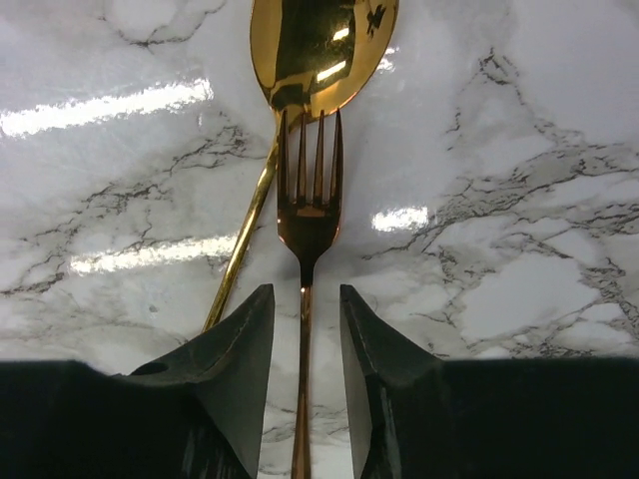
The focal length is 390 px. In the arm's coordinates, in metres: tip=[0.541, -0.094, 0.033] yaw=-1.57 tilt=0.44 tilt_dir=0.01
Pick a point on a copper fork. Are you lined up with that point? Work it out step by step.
Copper fork: at (307, 217)
Spot straight below the gripper: (307, 279)
Error right in the image ≈ 0.001 m
Error up in the image ≈ 0.028 m
Image right, in the arm's axes = (cos(yaw), sin(yaw)) = (cos(-1.57), sin(-1.57)) = (0.001, -1.000)
Image up, in the arm's axes = (-sin(yaw), cos(yaw)) = (1.000, 0.001)
Move = error right * image right + error up * image up = 0.001 * (0.001, -1.000) + 0.028 * (1.000, 0.001) = (0.028, -0.001) m
Goal = tip + move = (0.541, -0.094) + (0.028, -0.001) = (0.569, -0.095) m
Length of the move = sqrt(0.028^2 + (-0.001)^2) = 0.028 m
Lined up (within 0.02 m)? 0.028 >= 0.02, so no
